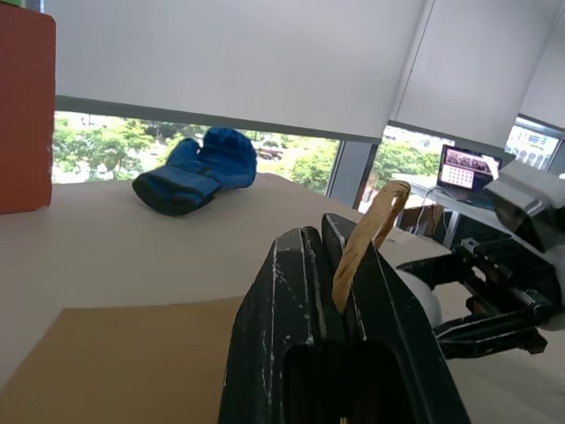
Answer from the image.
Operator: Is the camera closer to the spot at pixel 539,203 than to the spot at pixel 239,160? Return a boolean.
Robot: true
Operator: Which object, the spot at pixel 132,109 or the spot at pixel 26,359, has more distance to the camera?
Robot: the spot at pixel 132,109
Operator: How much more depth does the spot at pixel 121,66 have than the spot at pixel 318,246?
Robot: 581mm
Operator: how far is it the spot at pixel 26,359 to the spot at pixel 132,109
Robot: 561mm
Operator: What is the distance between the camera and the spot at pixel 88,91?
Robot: 632mm
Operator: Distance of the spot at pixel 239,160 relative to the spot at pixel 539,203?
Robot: 564mm
